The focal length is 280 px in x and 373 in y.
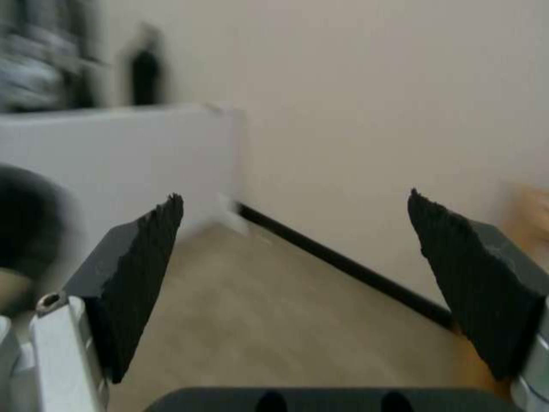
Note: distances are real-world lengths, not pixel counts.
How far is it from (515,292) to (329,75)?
1.009 metres

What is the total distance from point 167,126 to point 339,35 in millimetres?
633

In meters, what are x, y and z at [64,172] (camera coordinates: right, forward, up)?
(-0.560, 0.725, 0.064)

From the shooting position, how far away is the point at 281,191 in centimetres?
124.3

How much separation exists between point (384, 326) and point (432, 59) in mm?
657

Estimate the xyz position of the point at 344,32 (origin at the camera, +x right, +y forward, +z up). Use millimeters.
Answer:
(229, 943, 440)

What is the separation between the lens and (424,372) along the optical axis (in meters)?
0.829

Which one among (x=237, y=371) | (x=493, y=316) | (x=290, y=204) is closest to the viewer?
(x=493, y=316)

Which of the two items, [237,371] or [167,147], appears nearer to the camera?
[237,371]

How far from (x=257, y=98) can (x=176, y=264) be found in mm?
612

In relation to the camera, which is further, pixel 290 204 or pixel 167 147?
pixel 290 204

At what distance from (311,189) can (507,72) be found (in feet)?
2.170

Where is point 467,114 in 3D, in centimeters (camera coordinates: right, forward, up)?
(55.6, 81.0, 19.9)

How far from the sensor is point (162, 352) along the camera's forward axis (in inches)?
29.35

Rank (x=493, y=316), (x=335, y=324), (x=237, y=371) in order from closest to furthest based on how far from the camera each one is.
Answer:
(x=493, y=316)
(x=237, y=371)
(x=335, y=324)

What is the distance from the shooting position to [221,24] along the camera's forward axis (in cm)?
122.1

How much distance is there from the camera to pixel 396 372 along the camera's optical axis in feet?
2.667

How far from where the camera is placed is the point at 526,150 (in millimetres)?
756

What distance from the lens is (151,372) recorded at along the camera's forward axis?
27.42 inches

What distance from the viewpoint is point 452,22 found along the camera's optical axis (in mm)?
781

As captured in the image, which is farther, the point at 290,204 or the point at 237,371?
the point at 290,204

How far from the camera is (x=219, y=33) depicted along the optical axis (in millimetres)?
1234

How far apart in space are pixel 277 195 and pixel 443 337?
29.49 inches
